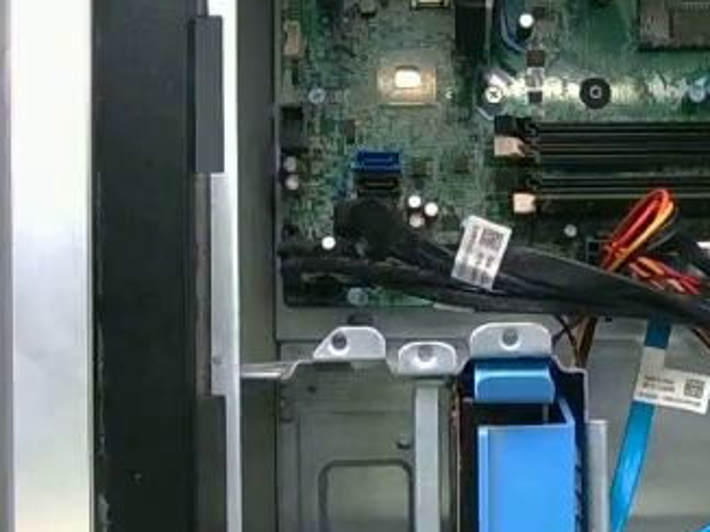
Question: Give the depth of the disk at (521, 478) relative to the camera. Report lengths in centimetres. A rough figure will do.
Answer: Maybe 18 cm.

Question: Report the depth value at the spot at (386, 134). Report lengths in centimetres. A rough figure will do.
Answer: That's 33 cm.

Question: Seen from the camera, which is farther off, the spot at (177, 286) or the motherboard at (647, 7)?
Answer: The motherboard at (647, 7) is farther.

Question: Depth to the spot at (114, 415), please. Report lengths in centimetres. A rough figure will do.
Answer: About 17 cm from the camera.

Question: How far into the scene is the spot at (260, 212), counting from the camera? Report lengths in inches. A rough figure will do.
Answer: Depth: 12 in.

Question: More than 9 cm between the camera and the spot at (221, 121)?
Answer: Yes

